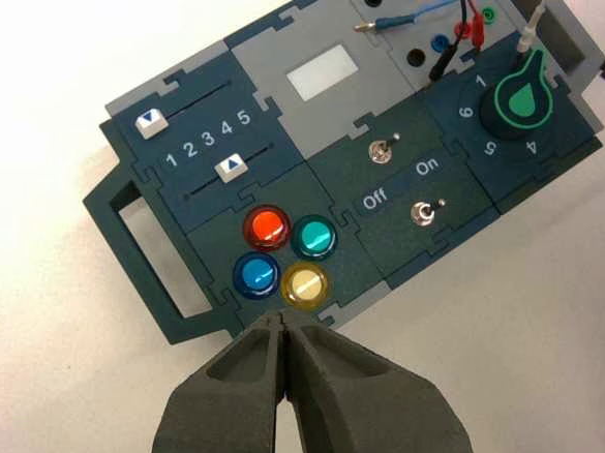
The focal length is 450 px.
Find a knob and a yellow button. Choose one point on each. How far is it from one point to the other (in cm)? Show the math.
Knob: at (522, 98), depth ≈ 30.9 cm
Yellow button: at (305, 287), depth ≈ 29.9 cm
Offset across the image ≈ 20.1 cm
Depth offset = 30.9 − 29.9 = 1.0 cm
Distance = √(offset across the image² + depth offset²) = √(20.1² + 1.0²) = 20.1 cm
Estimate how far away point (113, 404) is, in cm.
37.0
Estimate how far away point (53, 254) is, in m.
0.382
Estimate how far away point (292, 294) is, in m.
0.299
